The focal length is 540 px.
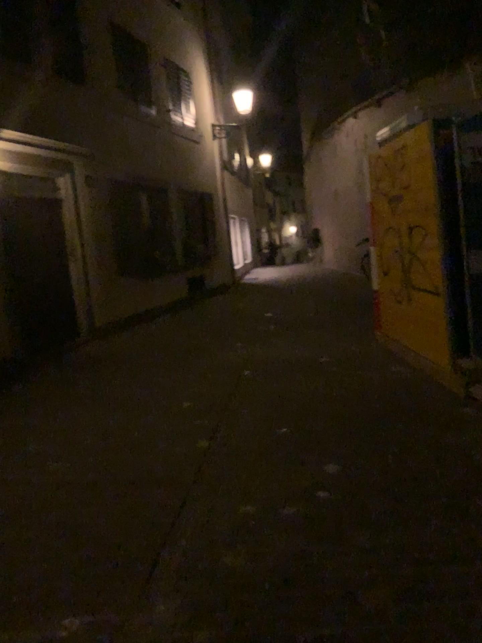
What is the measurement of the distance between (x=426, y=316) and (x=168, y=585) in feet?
11.2

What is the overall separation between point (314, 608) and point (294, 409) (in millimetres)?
2464

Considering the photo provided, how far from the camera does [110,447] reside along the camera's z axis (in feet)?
13.3

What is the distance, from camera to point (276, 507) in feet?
9.69

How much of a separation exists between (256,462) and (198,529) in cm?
84

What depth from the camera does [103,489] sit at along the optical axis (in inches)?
133

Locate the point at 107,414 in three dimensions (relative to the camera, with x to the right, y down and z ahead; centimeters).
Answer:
(-118, 89, 482)

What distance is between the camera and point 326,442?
377cm

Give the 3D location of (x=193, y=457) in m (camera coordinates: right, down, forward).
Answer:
(-0.33, 1.00, 3.78)

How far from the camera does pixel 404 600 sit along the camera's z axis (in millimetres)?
2111

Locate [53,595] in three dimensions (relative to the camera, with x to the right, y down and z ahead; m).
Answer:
(-0.83, 1.25, 2.41)

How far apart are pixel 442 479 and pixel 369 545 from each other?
2.43 ft

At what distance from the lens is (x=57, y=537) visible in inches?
113

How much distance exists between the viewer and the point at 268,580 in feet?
7.68

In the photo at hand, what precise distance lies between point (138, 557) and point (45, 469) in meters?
1.40

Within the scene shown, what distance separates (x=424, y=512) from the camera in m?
2.70

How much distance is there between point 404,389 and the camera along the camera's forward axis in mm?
4652
